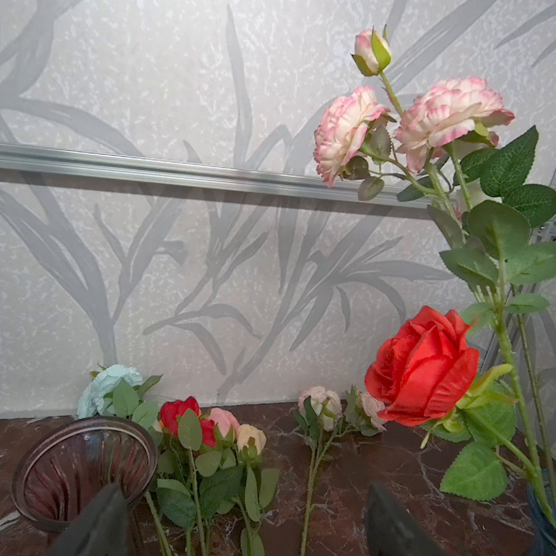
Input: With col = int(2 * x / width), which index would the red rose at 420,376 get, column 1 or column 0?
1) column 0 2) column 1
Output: 2) column 1
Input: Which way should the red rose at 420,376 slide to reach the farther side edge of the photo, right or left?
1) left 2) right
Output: 1) left
